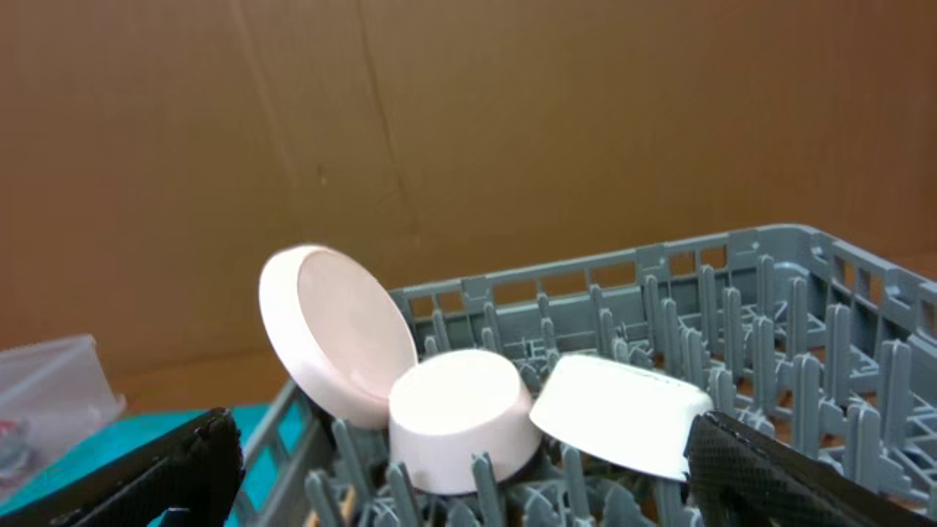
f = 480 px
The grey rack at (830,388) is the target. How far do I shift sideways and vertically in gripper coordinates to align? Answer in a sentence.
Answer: The alignment correction needed for the grey rack at (830,388) in the gripper's frame is 28.7 centimeters right and 17.4 centimeters down.
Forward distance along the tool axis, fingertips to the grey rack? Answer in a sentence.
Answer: In the gripper's forward direction, the gap from the tips to the grey rack measures 22.6 centimeters.
